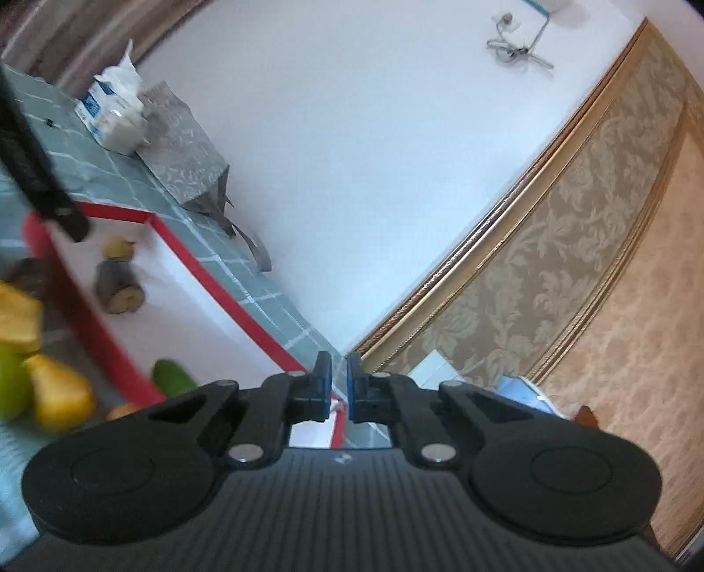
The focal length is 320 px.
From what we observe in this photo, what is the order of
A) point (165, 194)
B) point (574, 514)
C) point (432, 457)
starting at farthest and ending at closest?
point (165, 194)
point (432, 457)
point (574, 514)

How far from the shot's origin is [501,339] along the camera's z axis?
712 mm

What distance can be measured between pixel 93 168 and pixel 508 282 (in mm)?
842

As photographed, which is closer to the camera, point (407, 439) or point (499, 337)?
point (407, 439)

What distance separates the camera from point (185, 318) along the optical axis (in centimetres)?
30.0

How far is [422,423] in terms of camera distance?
0.068 metres

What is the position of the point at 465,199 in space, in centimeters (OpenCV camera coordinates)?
(32.6, -21.1, 80.2)

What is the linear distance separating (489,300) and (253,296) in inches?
20.64

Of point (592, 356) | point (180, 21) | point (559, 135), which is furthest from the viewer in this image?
point (180, 21)

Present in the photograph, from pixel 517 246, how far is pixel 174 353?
0.740 metres

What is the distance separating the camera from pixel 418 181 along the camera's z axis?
81.0 centimetres

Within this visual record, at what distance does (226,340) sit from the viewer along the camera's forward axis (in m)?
0.334

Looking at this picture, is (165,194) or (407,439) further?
(165,194)

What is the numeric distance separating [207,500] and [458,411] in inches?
2.39

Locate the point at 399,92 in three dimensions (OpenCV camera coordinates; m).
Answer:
(0.164, -0.526, 0.809)

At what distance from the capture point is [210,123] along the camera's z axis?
0.847 metres

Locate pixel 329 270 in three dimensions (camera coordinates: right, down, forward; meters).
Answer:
(-0.030, -0.022, 0.828)

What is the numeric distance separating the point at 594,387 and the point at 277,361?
3.137 feet

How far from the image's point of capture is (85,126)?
1.290 ft

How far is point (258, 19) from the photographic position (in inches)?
32.86

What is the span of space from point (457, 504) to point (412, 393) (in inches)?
2.01

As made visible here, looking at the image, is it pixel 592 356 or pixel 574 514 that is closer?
pixel 574 514

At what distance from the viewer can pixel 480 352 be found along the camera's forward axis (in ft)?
2.348
